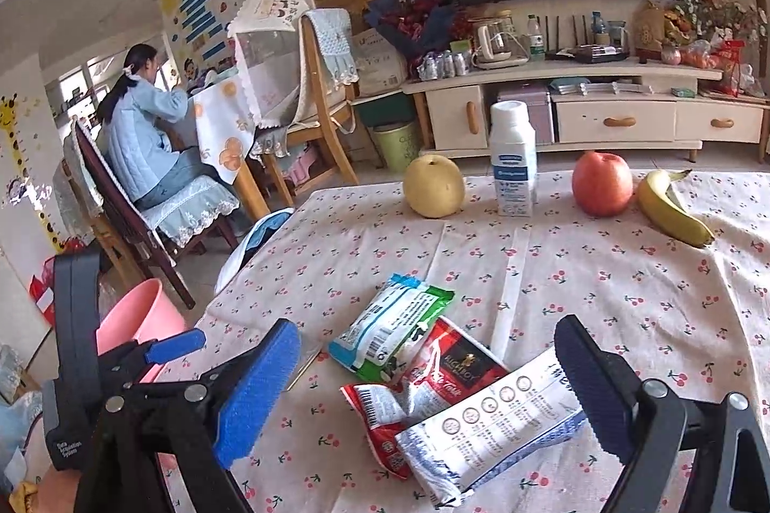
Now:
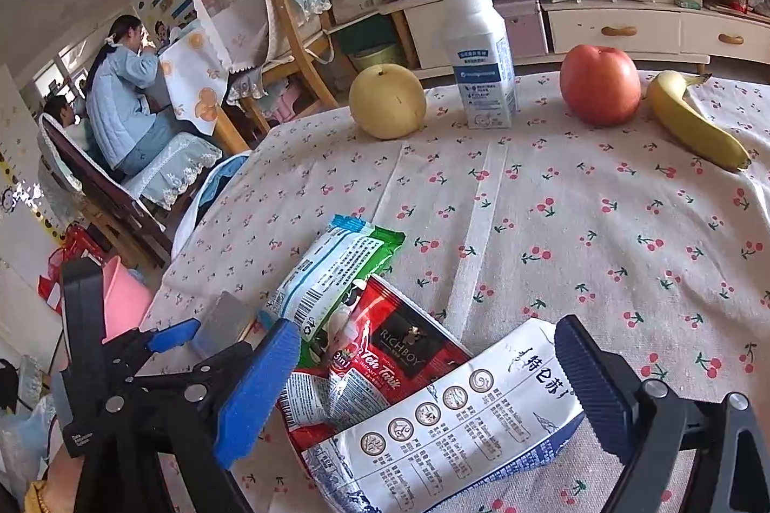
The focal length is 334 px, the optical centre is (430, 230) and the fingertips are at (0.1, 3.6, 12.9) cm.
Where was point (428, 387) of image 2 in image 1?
[488, 386]
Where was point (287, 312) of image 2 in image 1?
[362, 342]
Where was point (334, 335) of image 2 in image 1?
[410, 358]
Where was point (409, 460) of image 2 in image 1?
[477, 436]
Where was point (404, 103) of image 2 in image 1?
[450, 190]
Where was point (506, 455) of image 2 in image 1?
[544, 427]
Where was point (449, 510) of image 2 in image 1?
[500, 480]
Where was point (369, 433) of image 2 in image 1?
[448, 419]
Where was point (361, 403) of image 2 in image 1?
[428, 408]
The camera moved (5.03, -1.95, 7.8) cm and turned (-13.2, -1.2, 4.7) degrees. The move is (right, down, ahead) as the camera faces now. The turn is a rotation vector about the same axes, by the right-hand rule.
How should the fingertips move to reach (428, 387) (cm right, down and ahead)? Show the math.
Same point in image 1: (488, 386)
Lens distortion: too large to triangulate
Depth by eye ≈ 13.8 cm
Right of the camera ≈ -0.1 cm
Down from the camera ≈ 7.0 cm
From the fingertips = (right, down, depth) - fingertips = (-0.1, 7.0, 13.8) - (0.1, 3.6, 12.9) = (-0.2, 3.4, 0.9) cm
If I closed now, would that point be between the fingertips? no
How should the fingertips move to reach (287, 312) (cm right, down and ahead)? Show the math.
Same point in image 1: (362, 342)
Lens distortion: too large to triangulate
Depth by eye ≈ 20.7 cm
Right of the camera ≈ -9.7 cm
Down from the camera ≈ 5.6 cm
From the fingertips = (right, down, depth) - fingertips = (-9.7, 5.6, 20.7) - (0.1, 3.6, 12.9) = (-9.8, 2.0, 7.8) cm
If I closed now, would that point be between the fingertips? no
